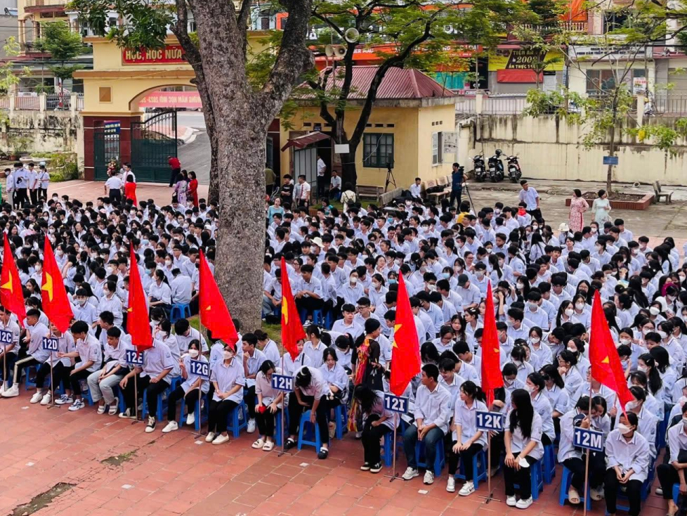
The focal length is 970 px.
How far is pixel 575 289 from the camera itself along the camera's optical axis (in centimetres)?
1286

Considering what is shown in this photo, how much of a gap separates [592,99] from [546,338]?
19.3 metres

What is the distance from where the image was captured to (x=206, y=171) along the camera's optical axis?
3377 cm

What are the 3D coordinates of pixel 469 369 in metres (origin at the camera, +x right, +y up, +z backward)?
(1.15, -1.03, -9.43)

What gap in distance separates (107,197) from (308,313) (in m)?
10.6

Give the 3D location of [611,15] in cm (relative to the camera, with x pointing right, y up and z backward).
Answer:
(605, 554, -2259)

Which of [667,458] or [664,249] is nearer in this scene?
[667,458]

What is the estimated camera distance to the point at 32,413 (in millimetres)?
10396

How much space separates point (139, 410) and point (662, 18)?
1425 cm

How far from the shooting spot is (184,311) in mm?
13705

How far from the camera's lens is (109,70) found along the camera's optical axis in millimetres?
28571

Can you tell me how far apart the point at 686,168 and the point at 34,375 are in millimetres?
23969

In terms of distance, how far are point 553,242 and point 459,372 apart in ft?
23.1

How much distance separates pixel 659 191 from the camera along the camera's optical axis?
90.5 ft

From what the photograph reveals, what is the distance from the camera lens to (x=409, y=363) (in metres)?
8.90

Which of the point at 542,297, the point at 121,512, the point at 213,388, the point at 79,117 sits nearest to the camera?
the point at 121,512

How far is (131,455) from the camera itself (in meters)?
9.33

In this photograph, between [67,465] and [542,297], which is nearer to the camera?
[67,465]

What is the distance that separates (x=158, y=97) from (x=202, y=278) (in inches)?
759

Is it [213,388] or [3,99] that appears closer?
[213,388]

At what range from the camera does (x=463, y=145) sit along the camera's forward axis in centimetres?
3209

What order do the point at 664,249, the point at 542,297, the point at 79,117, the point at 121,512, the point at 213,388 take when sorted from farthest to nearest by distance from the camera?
the point at 79,117 → the point at 664,249 → the point at 542,297 → the point at 213,388 → the point at 121,512

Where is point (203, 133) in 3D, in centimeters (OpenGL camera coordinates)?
(-615, 547, -4192)
